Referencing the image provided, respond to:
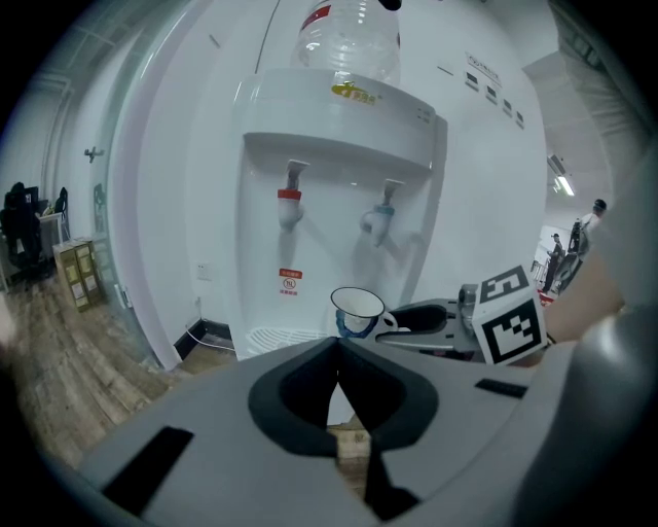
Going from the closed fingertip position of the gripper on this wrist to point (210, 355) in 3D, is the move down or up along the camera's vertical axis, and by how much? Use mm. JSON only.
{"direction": "down", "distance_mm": 424}

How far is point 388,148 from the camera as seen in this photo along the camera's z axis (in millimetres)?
155

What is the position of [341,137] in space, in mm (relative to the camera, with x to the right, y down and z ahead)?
(12, -141, 146)

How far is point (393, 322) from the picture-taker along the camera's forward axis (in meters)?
0.21

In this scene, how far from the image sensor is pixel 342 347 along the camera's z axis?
0.318 ft

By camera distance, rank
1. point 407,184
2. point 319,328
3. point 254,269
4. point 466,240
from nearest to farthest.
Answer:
point 407,184 → point 254,269 → point 319,328 → point 466,240

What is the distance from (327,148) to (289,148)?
47 mm

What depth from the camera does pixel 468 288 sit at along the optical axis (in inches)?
6.29

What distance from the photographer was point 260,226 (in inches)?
7.98

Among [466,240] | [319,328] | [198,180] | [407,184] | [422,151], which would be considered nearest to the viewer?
[422,151]

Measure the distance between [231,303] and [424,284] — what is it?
0.64 meters

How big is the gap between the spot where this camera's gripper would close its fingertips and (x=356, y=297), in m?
0.14

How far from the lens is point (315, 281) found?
242 mm

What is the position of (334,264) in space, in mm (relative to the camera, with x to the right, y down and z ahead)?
(5, 2, 236)

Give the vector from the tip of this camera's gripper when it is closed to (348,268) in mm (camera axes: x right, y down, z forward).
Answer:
(18, -45, 131)

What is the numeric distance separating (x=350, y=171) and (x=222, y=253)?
0.663 feet

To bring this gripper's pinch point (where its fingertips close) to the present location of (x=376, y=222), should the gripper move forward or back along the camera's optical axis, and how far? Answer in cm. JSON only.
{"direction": "forward", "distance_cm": 6.4}

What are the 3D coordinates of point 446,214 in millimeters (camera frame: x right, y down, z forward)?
(435, -182, 496)

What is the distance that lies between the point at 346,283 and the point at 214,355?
2.782ft

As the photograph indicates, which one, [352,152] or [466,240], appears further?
[466,240]

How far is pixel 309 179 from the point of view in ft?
0.62

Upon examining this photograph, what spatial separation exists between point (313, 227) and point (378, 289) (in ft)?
0.49

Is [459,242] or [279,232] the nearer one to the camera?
[279,232]

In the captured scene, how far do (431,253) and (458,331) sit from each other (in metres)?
0.47

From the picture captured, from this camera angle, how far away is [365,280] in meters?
0.25

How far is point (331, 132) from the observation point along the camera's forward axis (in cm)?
14.3
